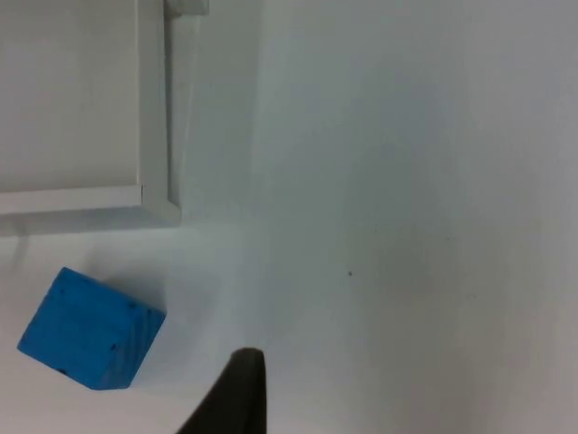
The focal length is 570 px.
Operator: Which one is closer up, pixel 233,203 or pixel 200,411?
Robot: pixel 200,411
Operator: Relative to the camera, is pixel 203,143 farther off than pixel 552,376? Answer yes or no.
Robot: yes
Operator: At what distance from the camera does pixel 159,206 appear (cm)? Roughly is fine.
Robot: 34
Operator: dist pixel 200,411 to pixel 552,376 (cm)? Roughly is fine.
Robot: 29
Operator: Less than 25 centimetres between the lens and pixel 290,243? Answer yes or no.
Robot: no
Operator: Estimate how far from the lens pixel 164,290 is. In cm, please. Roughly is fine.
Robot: 36
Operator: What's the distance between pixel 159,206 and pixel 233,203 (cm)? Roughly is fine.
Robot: 5
